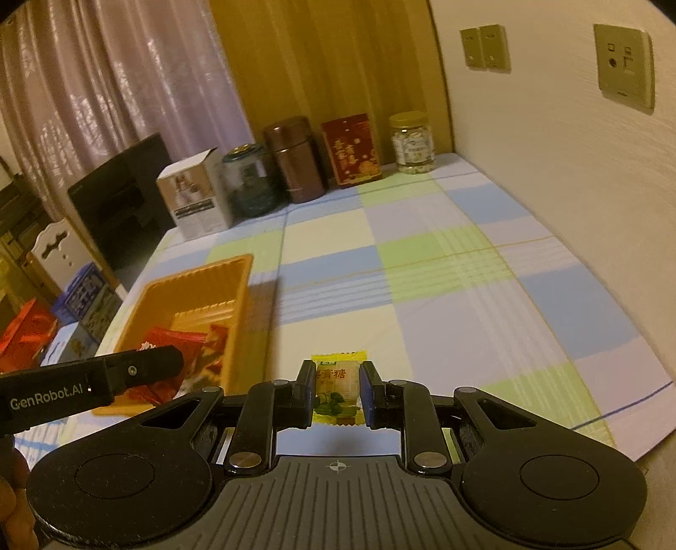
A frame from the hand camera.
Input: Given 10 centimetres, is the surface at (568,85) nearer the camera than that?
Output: No.
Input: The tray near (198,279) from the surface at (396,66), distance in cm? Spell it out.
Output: Sixty-six centimetres.
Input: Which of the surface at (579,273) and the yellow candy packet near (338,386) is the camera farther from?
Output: The surface at (579,273).
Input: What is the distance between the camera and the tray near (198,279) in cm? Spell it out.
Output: Forty-nine centimetres.
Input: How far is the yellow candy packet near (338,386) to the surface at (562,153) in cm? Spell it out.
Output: Forty-six centimetres.
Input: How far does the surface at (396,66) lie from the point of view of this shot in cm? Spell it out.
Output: Sixty-two centimetres.
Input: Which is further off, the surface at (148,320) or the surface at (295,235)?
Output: The surface at (295,235).
